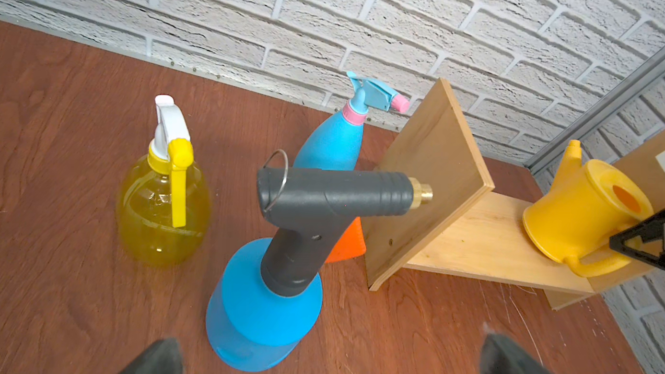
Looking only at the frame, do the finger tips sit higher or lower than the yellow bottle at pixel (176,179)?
In the frame, the finger tips appear lower than the yellow bottle at pixel (176,179).
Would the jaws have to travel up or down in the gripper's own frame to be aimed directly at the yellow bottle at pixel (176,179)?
To aim directly at the yellow bottle at pixel (176,179), the end effector must shift, in its own frame, down.
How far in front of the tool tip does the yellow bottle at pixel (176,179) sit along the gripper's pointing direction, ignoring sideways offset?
Around 0.148 m to go.
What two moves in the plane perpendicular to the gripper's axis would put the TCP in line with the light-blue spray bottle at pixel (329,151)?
It's 0.005 m to the left and 0.087 m down in the gripper's frame.
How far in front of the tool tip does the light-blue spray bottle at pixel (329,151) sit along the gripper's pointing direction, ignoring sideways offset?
Around 0.322 m to go.
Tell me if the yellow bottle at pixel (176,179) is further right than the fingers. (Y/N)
N
